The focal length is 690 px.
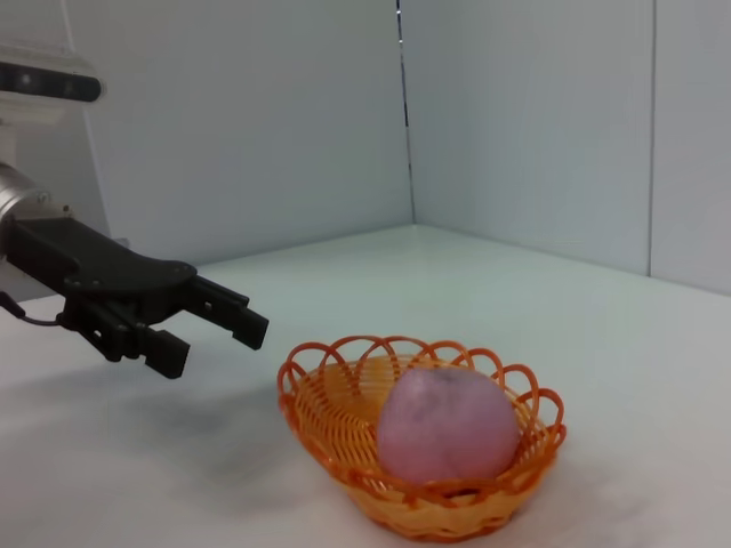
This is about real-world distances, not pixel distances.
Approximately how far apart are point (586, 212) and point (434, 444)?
446mm

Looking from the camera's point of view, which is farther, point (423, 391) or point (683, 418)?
point (683, 418)

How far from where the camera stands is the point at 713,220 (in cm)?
55.8

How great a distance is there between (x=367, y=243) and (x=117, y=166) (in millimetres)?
302

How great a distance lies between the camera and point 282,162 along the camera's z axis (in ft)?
2.80

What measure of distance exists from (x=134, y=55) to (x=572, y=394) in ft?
1.95

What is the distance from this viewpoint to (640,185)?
0.62m

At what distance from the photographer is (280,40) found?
2.694 feet

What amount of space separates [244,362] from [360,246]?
14.24 inches

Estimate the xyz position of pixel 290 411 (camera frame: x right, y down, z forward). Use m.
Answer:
(-0.040, 0.066, 0.338)

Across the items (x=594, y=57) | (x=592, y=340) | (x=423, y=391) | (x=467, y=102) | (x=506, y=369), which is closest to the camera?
(x=423, y=391)

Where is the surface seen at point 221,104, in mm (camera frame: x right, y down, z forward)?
(-176, -199, 805)

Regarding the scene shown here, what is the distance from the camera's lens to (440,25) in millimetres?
821

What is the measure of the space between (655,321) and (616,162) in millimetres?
180

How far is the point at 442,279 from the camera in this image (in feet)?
2.23

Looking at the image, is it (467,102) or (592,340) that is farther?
(467,102)

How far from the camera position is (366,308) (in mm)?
609

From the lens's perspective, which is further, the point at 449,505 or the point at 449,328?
the point at 449,328

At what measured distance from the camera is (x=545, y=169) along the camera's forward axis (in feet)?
2.35

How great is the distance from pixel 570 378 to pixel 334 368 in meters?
0.15

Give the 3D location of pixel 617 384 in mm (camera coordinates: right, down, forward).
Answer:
(149, 66, 424)

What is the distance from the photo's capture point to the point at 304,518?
32.1 centimetres

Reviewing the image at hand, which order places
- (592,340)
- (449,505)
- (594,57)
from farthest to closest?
(594,57) > (592,340) > (449,505)
